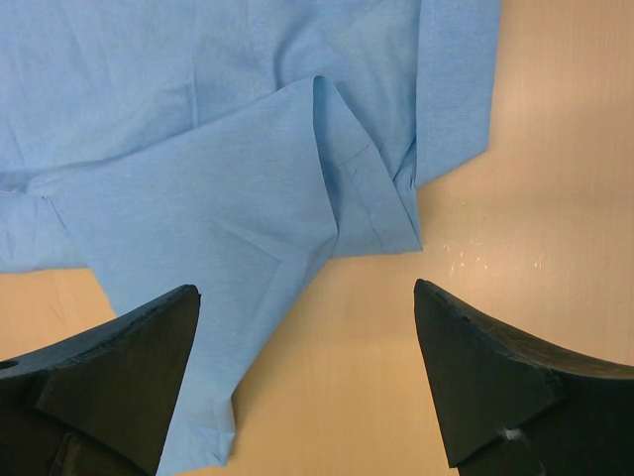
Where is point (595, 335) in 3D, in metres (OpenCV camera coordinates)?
(0.172, 0.059, 0.241)

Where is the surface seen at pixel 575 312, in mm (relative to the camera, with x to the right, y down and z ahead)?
(159, 45, 240)

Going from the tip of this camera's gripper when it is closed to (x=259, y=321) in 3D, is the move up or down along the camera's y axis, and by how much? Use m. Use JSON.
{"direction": "down", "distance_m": 0.035}

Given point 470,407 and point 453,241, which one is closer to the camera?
point 470,407

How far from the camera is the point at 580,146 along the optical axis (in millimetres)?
216

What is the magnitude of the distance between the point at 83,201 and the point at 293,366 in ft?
0.61

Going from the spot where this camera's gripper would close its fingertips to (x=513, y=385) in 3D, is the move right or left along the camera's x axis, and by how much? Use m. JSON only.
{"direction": "right", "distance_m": 0.042}

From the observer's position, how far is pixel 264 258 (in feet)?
0.83

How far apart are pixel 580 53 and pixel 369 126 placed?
0.12 meters

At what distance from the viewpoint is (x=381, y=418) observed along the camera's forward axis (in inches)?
11.17

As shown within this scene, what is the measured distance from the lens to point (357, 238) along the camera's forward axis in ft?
0.80

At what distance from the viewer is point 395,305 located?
0.26m

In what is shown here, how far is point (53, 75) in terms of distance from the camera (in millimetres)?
258

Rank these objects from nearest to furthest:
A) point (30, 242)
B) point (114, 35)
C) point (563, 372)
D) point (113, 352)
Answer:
1. point (563, 372)
2. point (113, 352)
3. point (114, 35)
4. point (30, 242)

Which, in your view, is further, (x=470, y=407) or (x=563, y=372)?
(x=470, y=407)

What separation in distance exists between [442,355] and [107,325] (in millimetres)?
93

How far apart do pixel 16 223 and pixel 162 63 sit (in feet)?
0.55

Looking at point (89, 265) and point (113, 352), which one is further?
point (89, 265)

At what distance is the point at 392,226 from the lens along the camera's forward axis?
9.31 inches

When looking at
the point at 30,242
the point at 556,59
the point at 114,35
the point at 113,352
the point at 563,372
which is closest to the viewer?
the point at 563,372

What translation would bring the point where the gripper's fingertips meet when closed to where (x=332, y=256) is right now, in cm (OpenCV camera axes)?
(1.4, -0.9, 10.2)

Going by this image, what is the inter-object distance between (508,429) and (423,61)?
18.7 centimetres

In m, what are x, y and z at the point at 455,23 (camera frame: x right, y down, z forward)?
(0.068, -0.109, 0.195)

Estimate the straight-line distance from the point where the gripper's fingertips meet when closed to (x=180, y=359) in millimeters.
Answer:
50

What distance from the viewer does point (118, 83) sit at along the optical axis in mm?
250

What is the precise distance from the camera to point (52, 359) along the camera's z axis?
7.7 centimetres
